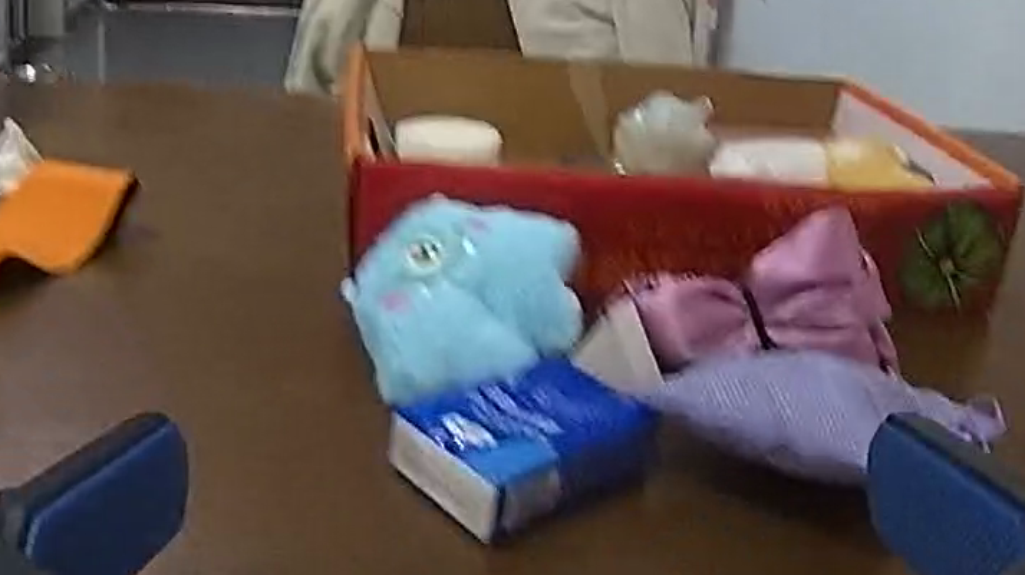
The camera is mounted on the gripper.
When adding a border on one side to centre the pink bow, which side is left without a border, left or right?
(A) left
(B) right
(A) left
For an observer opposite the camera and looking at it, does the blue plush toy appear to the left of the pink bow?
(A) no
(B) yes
(A) no
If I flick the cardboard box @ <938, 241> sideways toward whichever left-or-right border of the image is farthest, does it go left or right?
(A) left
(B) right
(A) left
